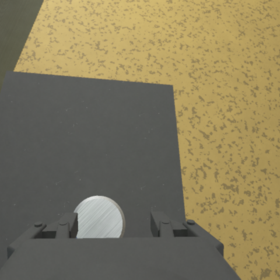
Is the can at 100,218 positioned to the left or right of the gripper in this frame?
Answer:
left
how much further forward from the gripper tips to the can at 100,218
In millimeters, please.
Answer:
107 millimeters
